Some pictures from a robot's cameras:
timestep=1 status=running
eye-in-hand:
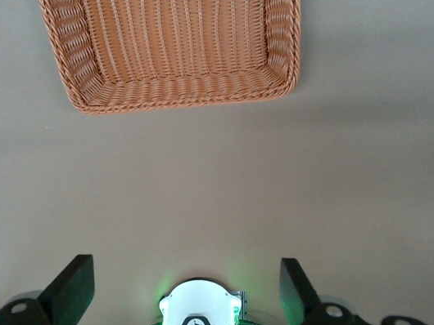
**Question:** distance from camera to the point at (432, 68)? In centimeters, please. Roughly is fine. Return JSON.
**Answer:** {"result_cm": 52}

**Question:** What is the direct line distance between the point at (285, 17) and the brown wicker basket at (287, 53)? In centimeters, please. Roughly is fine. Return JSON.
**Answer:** {"result_cm": 5}

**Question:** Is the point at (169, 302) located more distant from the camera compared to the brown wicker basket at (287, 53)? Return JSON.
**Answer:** {"result": true}

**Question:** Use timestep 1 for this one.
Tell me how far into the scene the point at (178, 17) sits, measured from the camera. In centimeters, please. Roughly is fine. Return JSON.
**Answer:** {"result_cm": 47}

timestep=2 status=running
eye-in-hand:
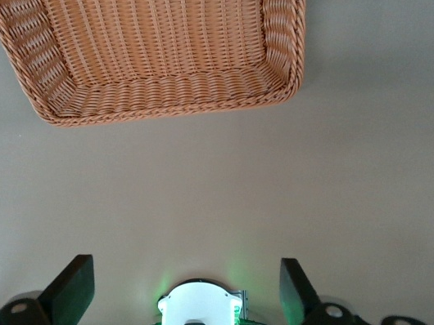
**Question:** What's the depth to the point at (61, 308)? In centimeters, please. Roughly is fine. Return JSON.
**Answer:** {"result_cm": 12}

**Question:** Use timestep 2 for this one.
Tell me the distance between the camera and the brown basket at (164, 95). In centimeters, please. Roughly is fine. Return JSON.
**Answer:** {"result_cm": 42}

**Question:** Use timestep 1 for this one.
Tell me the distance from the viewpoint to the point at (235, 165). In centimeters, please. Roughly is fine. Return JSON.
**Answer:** {"result_cm": 59}

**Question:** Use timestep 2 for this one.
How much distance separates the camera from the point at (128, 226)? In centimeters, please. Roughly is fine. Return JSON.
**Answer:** {"result_cm": 60}

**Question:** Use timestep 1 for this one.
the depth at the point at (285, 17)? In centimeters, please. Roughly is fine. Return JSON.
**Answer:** {"result_cm": 43}

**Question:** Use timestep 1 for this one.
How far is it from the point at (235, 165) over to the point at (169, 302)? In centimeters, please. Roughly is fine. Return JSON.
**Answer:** {"result_cm": 37}

